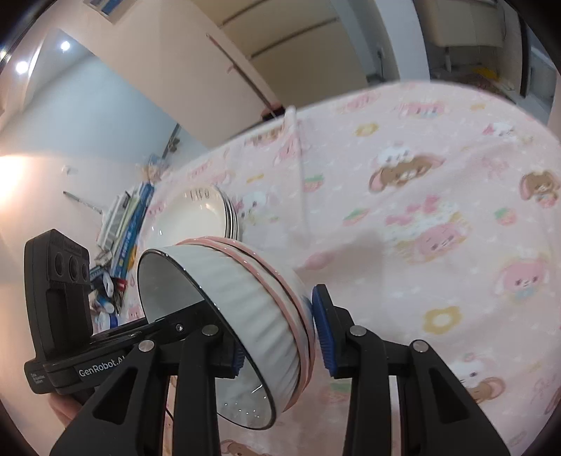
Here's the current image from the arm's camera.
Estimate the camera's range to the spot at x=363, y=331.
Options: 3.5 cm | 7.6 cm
7.6 cm

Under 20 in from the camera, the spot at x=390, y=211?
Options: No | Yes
Yes

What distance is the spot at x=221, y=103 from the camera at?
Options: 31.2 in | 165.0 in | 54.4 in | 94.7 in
54.4 in

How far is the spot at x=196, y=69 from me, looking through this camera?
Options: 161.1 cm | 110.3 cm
110.3 cm

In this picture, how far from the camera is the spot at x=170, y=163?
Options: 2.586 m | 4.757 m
2.586 m

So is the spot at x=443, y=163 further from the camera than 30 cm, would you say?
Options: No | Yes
No

